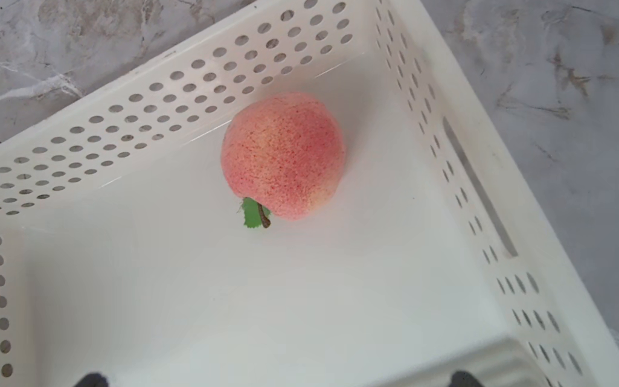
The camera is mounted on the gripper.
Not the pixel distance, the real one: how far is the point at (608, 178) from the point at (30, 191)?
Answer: Around 368 mm.
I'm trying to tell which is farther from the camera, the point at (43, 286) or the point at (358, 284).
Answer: My answer is the point at (43, 286).
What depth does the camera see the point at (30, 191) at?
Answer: It's roughly 277 mm from the lens.
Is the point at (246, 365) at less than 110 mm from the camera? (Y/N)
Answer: N
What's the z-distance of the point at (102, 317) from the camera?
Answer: Its depth is about 287 mm.
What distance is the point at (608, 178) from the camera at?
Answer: I'd estimate 240 mm.
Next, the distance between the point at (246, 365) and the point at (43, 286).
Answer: About 172 mm.
